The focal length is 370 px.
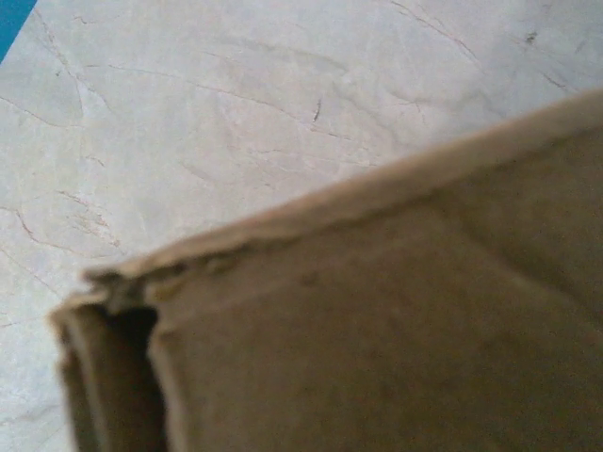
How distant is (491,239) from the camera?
0.159m

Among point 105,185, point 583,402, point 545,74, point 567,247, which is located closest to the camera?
point 583,402

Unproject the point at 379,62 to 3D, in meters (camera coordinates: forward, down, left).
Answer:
(0.198, -0.089, -0.045)

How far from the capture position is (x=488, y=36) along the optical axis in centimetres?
19.0

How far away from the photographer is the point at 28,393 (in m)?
0.192

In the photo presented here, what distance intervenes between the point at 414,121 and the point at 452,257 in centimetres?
7.4

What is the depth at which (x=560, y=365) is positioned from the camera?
0.454ft

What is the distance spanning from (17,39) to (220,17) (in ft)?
0.490

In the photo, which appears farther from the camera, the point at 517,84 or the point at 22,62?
the point at 22,62

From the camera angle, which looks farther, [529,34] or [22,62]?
[22,62]

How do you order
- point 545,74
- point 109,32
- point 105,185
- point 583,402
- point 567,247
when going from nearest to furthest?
point 583,402
point 567,247
point 545,74
point 105,185
point 109,32

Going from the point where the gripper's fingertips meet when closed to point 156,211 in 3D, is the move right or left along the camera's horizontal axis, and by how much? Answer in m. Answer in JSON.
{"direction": "left", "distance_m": 0.077}

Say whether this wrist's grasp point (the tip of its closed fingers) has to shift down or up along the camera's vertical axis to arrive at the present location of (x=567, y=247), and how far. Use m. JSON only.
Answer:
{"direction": "up", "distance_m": 0.027}

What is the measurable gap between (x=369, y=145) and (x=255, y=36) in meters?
0.098

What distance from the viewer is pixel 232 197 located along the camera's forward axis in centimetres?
19.6

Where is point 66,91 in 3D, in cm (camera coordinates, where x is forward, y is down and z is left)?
(23.5, -8.7, 14.7)

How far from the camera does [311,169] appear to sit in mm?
191

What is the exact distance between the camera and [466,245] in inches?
6.20

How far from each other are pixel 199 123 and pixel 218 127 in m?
0.012

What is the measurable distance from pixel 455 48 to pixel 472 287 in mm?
126

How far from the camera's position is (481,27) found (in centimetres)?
19.2

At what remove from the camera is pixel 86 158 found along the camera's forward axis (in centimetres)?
22.0

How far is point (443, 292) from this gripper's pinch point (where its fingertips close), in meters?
0.080

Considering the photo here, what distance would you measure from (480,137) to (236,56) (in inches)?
5.60

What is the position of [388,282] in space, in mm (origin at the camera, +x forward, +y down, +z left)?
(147, 22, -37)

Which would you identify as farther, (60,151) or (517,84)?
(60,151)

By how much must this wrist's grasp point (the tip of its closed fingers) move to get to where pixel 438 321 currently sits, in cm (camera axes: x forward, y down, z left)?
(4.9, 0.1, -5.4)
